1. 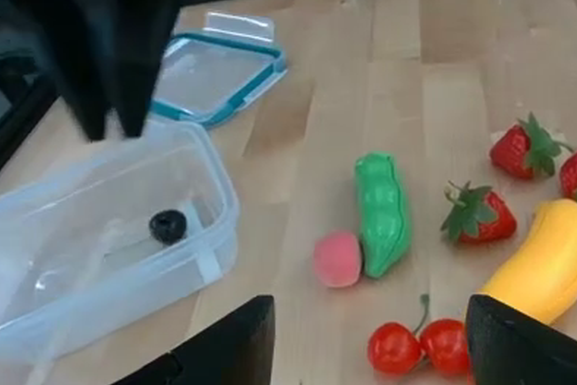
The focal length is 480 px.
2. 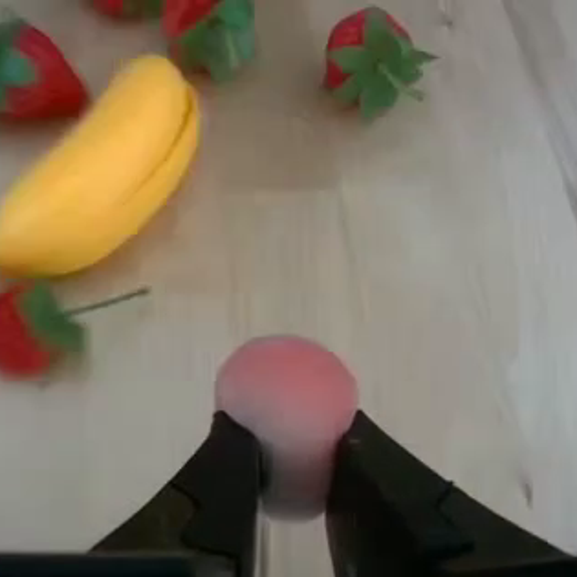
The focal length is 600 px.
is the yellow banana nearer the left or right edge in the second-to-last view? Right.
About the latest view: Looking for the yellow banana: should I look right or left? Left.
